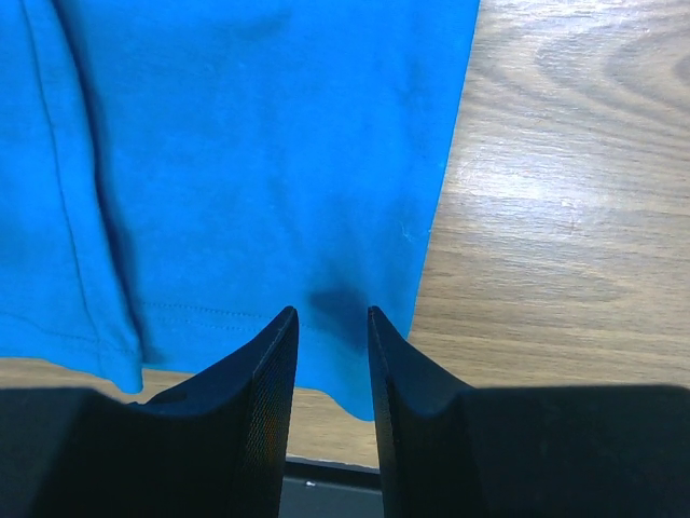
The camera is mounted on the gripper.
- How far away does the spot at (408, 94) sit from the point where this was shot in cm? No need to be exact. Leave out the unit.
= 13
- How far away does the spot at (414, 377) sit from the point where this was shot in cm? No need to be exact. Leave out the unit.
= 9
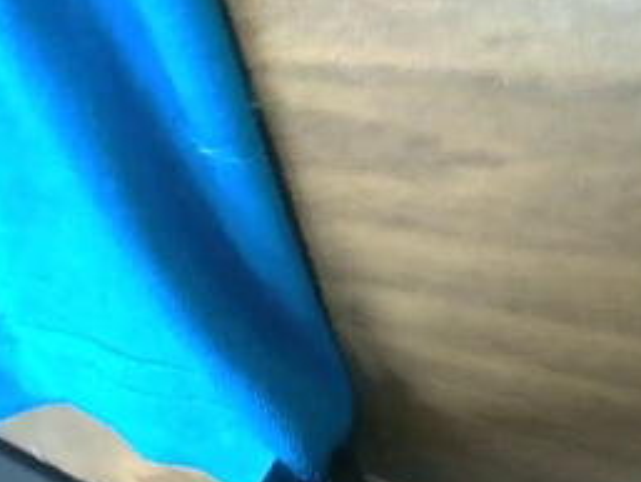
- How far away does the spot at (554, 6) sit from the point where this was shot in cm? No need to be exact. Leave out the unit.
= 8
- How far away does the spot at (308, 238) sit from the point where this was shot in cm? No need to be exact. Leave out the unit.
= 13
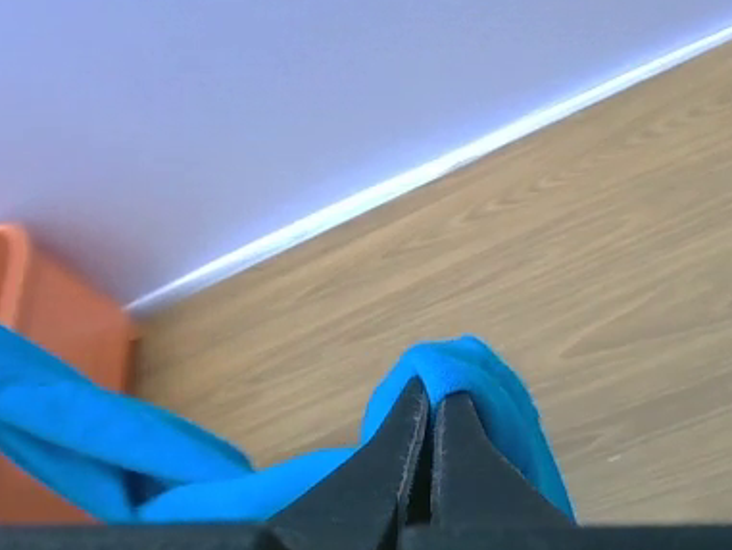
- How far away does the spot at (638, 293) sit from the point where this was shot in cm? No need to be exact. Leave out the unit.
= 56
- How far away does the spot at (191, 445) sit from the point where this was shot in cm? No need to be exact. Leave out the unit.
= 38
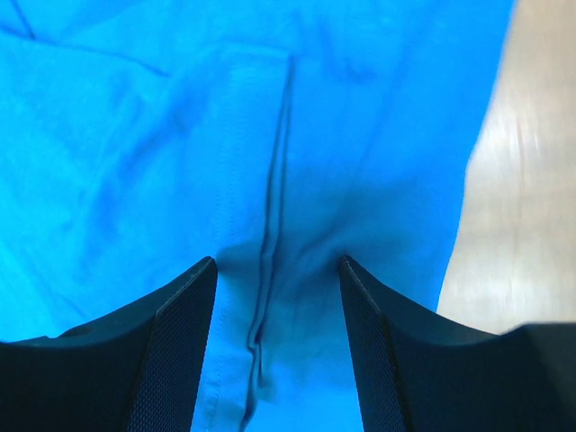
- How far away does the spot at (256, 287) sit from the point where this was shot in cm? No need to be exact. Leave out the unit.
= 16
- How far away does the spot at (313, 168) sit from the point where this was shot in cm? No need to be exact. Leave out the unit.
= 15
